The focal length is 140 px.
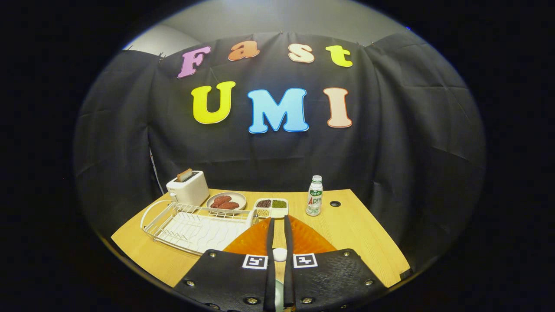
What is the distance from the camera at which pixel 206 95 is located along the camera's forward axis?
692mm

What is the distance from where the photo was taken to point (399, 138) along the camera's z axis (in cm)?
61.0

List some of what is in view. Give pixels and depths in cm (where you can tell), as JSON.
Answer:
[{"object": "bottle", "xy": [315, 196], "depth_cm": 51.0}, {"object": "toaster", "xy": [187, 188], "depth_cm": 50.6}, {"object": "wooden table", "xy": [360, 234], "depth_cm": 38.9}, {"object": "white dish rack", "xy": [190, 227], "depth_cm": 41.6}, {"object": "orange plate", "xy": [303, 238]}, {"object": "divided tray", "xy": [272, 207], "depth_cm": 59.3}]

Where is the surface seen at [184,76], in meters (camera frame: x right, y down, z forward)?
(-0.676, -0.675, 0.626)

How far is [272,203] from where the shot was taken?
624 mm

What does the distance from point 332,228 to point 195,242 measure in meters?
0.50

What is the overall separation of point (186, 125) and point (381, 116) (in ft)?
4.10

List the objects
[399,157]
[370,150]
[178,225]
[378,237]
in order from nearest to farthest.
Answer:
[378,237] < [178,225] < [399,157] < [370,150]

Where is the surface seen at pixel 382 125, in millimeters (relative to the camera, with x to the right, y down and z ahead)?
(642, -262, 714)

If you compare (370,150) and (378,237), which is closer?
(378,237)

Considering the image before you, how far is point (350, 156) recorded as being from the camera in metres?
0.82

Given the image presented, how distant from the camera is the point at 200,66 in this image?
0.62 metres

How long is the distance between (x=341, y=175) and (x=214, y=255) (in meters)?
0.91

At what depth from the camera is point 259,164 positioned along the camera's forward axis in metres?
0.83

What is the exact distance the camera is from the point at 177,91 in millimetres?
654

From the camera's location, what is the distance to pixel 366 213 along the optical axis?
0.51m

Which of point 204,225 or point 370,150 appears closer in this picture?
point 204,225

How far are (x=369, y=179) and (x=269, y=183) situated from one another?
672 mm
